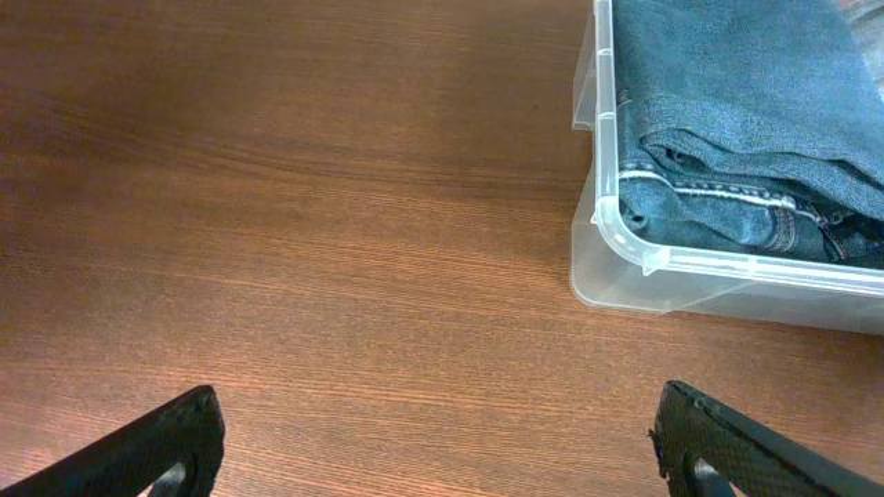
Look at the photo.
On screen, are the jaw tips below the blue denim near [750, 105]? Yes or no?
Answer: Yes.
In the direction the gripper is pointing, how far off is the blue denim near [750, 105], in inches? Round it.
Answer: Looking down the gripper's axis, the fingertips are behind the blue denim near [750, 105] by 8 inches.
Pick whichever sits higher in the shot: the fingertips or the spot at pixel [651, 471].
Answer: In the shot, the fingertips appear higher than the spot at pixel [651, 471].
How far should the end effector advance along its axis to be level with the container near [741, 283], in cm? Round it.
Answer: The forward distance from the fingertips along the approach axis to the container near [741, 283] is 14 centimetres.
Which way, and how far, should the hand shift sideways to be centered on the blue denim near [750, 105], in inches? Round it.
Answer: With respect to the gripper tips, the lateral displacement of the blue denim near [750, 105] is 7 inches to the right.
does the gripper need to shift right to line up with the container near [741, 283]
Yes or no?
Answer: yes
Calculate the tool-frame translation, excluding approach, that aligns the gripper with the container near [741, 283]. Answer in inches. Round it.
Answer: Aligning the claw with the container near [741, 283] in gripper coordinates takes 7 inches to the right and 2 inches down.
